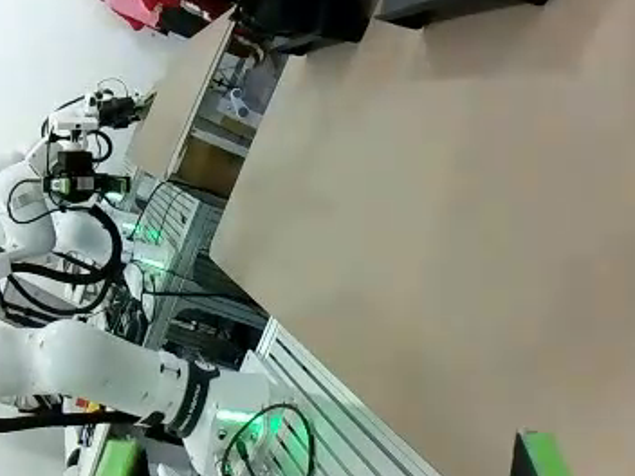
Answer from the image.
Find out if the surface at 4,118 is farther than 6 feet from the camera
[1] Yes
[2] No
[1]
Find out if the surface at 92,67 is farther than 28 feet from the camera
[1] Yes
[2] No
[2]
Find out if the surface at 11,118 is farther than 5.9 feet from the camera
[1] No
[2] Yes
[2]
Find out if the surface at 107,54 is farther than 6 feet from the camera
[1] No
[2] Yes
[2]
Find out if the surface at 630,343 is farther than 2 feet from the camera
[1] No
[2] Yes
[1]
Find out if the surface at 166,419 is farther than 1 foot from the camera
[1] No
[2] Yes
[2]
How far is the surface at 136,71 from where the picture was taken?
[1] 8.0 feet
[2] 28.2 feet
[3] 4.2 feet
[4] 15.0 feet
[4]
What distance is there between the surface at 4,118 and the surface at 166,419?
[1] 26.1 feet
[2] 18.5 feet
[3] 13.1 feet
[3]
